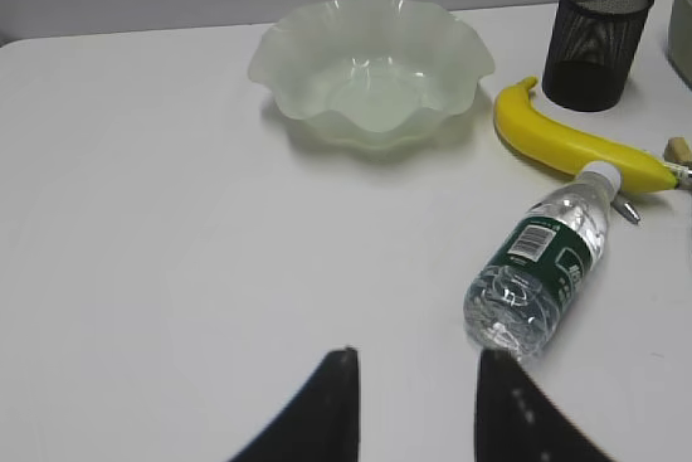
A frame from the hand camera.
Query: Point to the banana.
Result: x=573, y=140
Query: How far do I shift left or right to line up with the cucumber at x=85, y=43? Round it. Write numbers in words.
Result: No cucumber in view
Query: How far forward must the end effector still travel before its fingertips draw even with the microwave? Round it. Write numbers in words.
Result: Can't see any microwave
